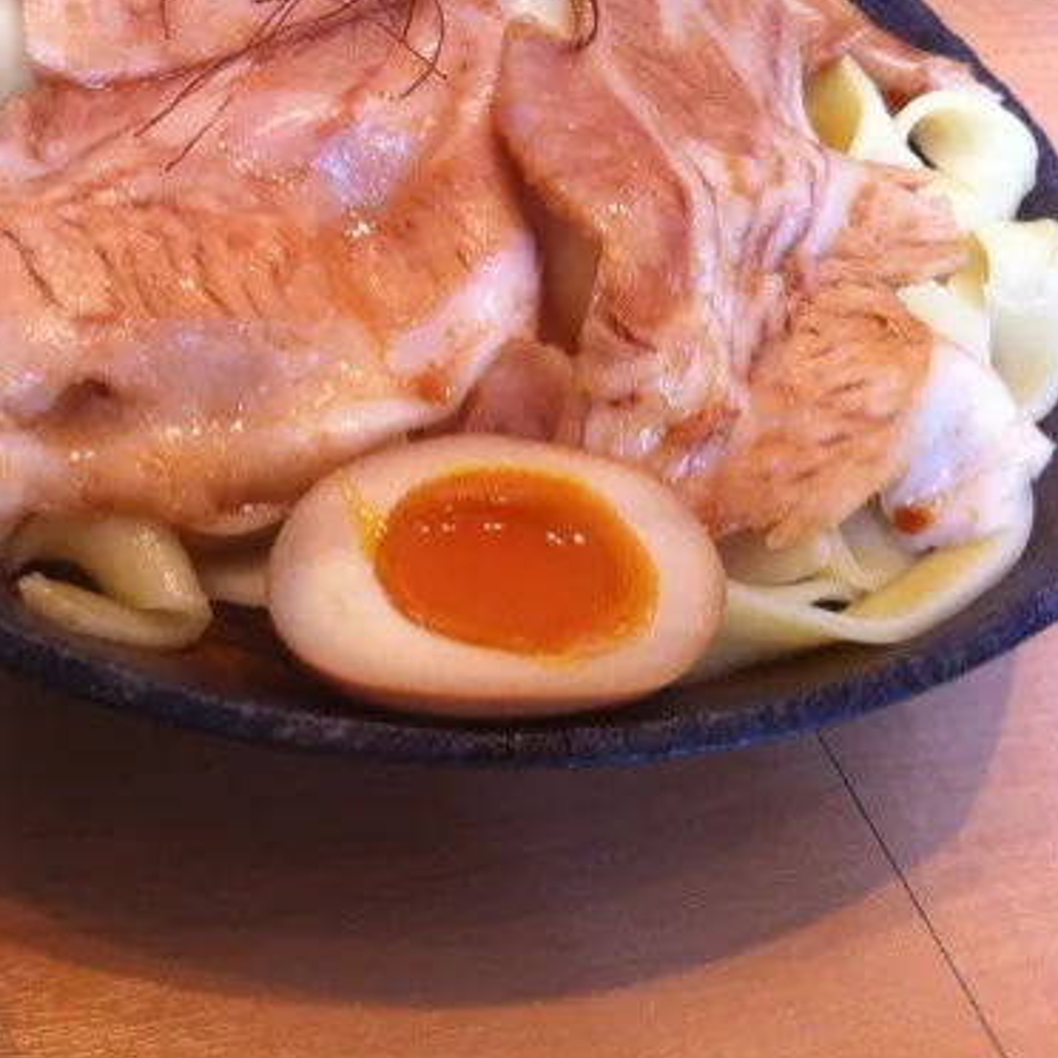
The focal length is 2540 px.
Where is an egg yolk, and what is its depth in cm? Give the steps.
Position in the image: (516, 564)
Edges: (379, 538), (655, 590)
Span in the image = √((655 - 379)² + (590 - 538)²) = 281 px
Actual span ≈ 3.4 cm
Distance from the camera = focal length × actual span / span in the image = 2540 × 3.4 / 281 = 30.7 cm
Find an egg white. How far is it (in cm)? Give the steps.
Position in the image: (453, 669)
Edges: (271, 584), (720, 595)
Span in the image = √((720 - 271)² + (595 - 584)²) = 449 px
Actual span ≈ 5.3 cm
Distance from the camera = focal length × actual span / span in the image = 2540 × 5.3 / 449 = 30.0 cm
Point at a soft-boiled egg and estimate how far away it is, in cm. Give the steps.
Position in the image: (493, 578)
Edges: (271, 573), (720, 584)
Span in the image = √((720 - 271)² + (584 - 573)²) = 449 px
Actual span ≈ 5.4 cm
Distance from the camera = focal length × actual span / span in the image = 2540 × 5.4 / 449 = 30.5 cm
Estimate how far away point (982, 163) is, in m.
0.390
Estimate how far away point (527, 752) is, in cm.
28.7
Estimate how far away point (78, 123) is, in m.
0.348
